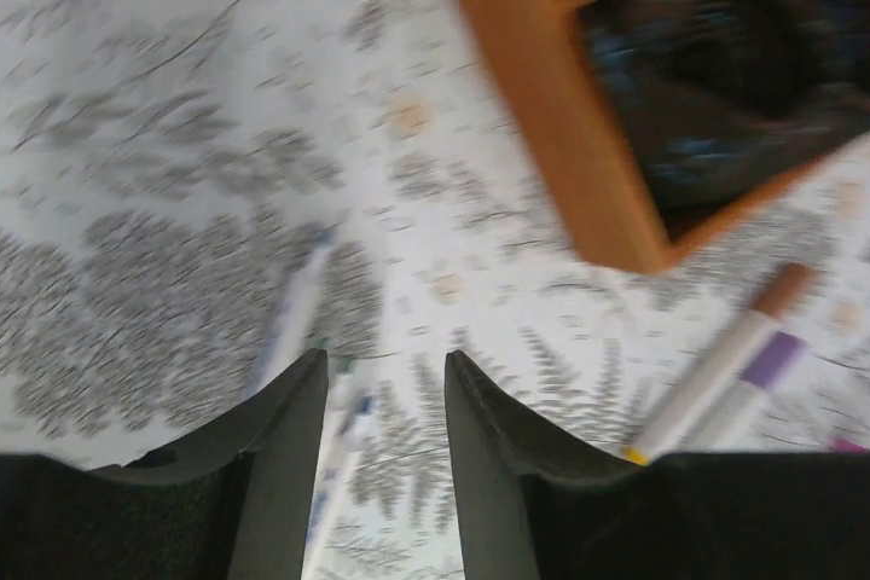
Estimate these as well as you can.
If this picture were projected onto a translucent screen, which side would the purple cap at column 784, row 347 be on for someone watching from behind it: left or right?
Left.
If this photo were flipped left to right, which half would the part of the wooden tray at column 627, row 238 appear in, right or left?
Left.
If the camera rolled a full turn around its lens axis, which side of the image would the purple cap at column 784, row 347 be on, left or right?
Right.
